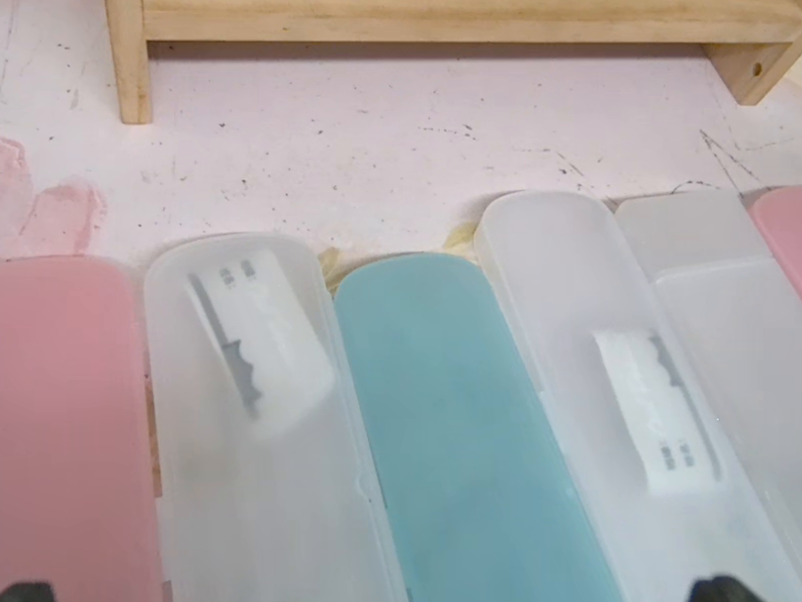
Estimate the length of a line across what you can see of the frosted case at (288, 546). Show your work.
True size ≈ 7.6 cm
Edge pixels: (166, 561), (390, 535)
Size in the image = √((390 - 166)² + (561 - 535)²) = 226 px
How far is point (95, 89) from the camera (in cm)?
34.1
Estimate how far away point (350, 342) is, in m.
0.278
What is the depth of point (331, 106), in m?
0.368
